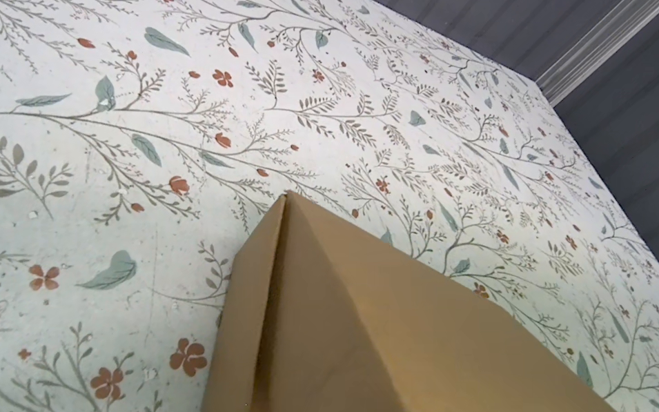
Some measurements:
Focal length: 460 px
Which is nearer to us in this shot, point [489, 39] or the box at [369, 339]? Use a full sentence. Looking at point [489, 39] and the box at [369, 339], what sits nearer the lens is the box at [369, 339].
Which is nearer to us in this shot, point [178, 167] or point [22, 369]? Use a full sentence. Looking at point [178, 167] and point [22, 369], what sits nearer the lens is point [22, 369].
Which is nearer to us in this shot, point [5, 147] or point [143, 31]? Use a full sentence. Looking at point [5, 147] and point [143, 31], what sits nearer the lens is point [5, 147].
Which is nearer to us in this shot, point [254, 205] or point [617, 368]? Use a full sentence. Looking at point [254, 205] and point [617, 368], what sits nearer the lens is point [254, 205].
